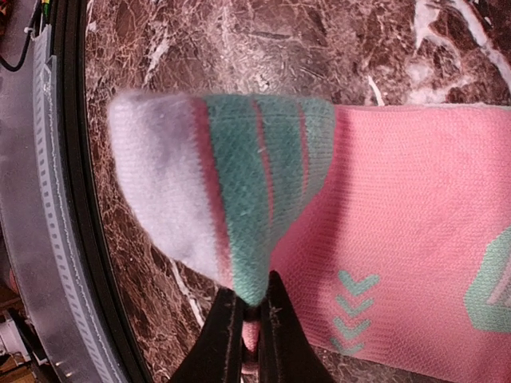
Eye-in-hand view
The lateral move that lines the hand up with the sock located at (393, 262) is 0.045 m right.
